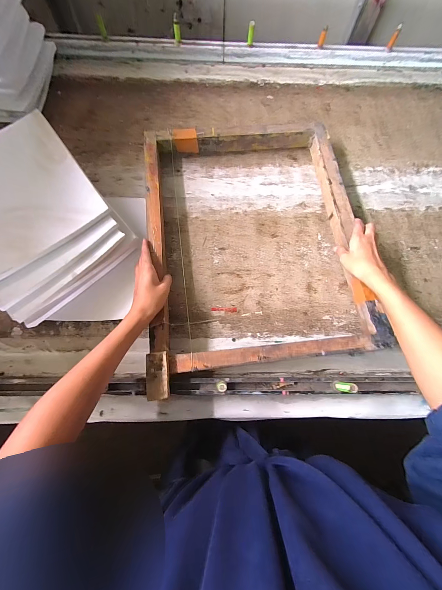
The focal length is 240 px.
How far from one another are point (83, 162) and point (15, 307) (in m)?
0.37

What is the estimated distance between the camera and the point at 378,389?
39.1cm

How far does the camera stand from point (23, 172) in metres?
0.43

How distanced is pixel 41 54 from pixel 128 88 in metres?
0.20

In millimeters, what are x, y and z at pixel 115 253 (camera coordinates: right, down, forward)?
(-187, -74, 429)

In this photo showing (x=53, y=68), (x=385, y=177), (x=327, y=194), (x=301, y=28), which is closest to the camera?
(x=327, y=194)

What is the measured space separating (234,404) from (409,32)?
53.62 inches

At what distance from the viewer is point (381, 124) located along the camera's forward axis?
61.8cm

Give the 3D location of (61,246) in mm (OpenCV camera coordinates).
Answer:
(-260, -80, 396)

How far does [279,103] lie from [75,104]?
518 millimetres

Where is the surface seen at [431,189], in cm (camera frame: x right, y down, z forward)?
(48.4, -24.3, 55.7)

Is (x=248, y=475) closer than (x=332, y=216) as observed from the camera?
Yes

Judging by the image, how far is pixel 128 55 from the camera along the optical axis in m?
0.66

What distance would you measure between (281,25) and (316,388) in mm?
1260

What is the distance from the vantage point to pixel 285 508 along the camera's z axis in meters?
0.19

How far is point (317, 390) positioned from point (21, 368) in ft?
1.65

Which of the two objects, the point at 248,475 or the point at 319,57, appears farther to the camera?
the point at 319,57

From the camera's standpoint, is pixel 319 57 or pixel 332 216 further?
pixel 319 57

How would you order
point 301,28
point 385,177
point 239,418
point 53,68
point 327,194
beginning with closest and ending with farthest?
1. point 239,418
2. point 327,194
3. point 385,177
4. point 53,68
5. point 301,28

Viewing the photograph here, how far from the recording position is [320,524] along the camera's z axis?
175 millimetres

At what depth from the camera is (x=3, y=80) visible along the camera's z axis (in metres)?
0.51

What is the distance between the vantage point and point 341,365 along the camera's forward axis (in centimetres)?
44.2

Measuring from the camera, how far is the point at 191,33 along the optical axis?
923 millimetres
